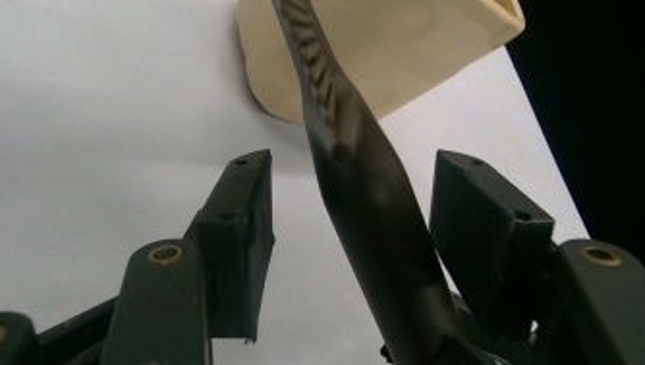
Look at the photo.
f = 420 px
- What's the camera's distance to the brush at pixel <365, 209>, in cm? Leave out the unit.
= 8.9
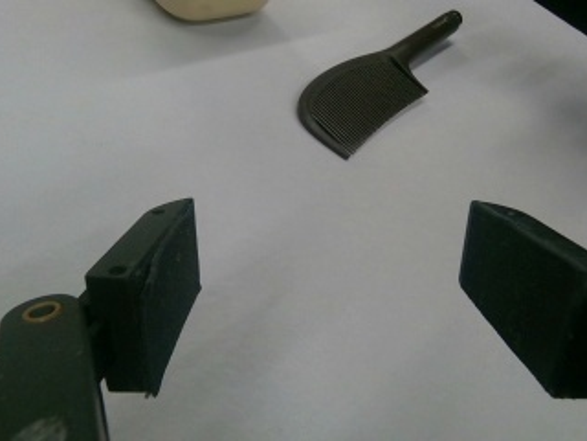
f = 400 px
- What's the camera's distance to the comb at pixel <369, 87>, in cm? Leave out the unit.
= 26.6
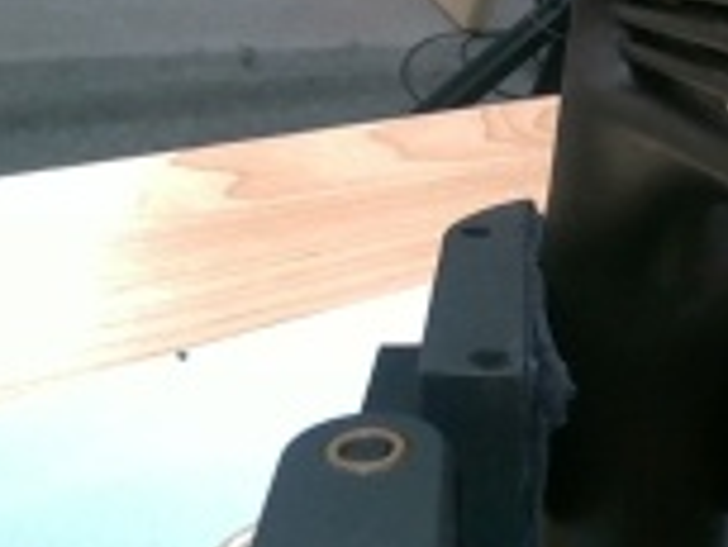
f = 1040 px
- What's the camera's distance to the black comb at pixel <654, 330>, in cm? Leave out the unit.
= 9.0
